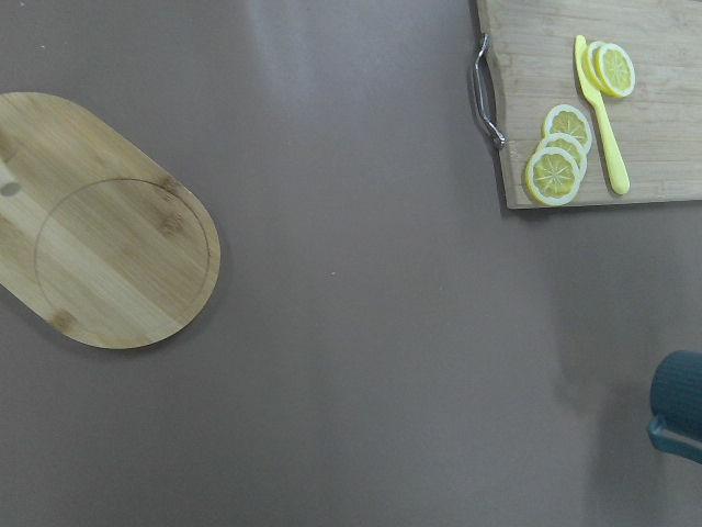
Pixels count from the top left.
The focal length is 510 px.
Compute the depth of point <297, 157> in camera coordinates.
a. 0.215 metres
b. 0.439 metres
b. 0.439 metres

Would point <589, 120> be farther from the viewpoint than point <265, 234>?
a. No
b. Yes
b. Yes

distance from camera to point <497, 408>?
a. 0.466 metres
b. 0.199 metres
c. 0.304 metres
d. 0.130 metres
a. 0.466 metres

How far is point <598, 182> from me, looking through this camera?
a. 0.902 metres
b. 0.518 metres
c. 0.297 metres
b. 0.518 metres

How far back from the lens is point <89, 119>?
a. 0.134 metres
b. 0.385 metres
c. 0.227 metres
b. 0.385 metres

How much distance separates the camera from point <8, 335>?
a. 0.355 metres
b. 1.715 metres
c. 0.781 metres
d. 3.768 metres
a. 0.355 metres

